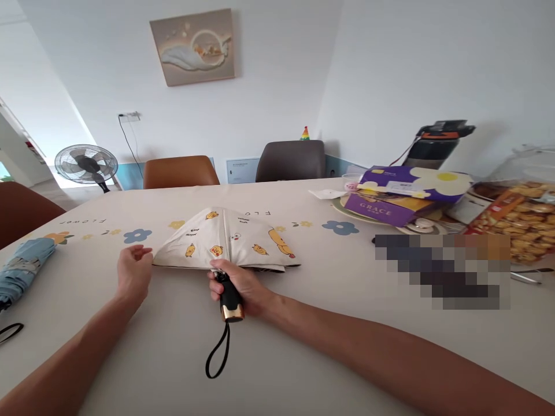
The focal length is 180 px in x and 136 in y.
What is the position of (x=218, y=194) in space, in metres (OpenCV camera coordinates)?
(-0.233, -0.072, 0.692)

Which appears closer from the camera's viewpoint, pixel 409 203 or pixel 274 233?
pixel 274 233

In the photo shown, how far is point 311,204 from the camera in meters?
0.654

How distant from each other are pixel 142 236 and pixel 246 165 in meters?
1.480

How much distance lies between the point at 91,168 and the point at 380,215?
6.056 ft

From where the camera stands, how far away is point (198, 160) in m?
0.953

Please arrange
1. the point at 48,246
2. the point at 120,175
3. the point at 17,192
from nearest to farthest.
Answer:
1. the point at 48,246
2. the point at 17,192
3. the point at 120,175

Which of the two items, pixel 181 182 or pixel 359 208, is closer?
pixel 359 208

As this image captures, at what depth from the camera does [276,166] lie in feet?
4.445

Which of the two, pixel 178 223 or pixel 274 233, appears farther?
pixel 178 223

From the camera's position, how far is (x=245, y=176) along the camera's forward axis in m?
1.862

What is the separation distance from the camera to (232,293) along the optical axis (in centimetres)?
25.8

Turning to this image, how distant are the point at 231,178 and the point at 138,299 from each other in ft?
5.714

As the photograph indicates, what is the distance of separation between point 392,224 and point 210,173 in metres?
0.845

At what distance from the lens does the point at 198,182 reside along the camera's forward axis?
968mm

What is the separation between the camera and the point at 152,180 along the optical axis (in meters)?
0.869

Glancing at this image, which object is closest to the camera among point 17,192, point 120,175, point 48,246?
point 48,246

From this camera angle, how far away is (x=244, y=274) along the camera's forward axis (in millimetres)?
276

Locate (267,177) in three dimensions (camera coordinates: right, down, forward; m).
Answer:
(-0.082, -0.298, 1.383)

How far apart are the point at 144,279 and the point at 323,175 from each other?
1.364 meters

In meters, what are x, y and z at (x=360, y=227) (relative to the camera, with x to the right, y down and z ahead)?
(0.198, 0.065, 0.552)

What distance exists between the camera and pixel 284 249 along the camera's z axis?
0.403 meters

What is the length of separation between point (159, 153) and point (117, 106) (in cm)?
53.7
